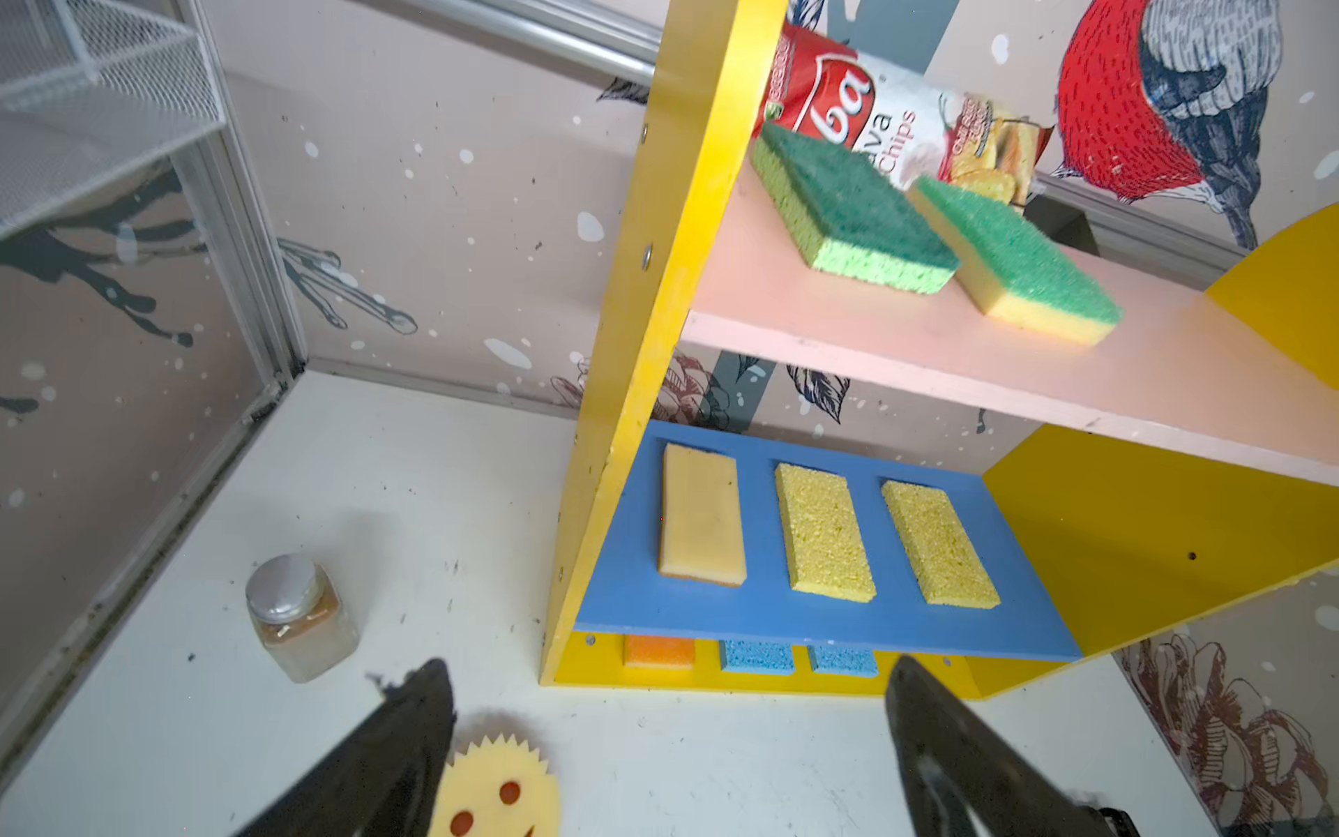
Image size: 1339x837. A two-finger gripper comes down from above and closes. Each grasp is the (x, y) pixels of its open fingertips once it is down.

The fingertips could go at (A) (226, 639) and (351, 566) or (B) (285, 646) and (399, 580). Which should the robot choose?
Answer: A

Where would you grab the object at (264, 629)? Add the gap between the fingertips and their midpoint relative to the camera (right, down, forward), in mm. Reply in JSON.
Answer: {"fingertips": [[239, 640], [346, 573]], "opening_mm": 70, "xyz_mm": [-277, 137, 351]}

